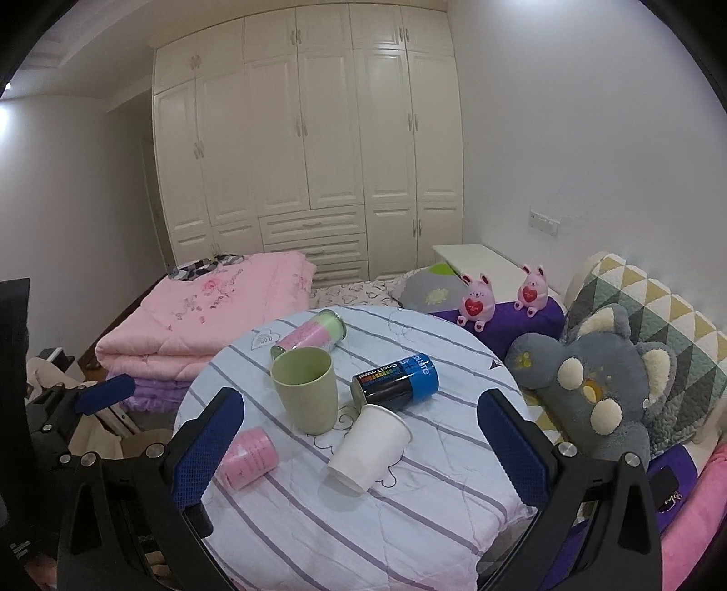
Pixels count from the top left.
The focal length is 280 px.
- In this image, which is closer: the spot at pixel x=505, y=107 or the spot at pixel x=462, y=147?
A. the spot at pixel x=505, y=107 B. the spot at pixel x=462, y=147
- A
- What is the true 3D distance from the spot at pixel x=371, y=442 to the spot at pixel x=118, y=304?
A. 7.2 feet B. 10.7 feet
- B
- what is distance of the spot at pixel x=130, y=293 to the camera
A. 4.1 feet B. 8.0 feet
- B
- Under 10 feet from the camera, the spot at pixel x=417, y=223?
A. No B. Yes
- B
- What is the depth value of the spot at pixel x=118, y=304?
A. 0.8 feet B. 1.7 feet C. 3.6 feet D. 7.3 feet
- D
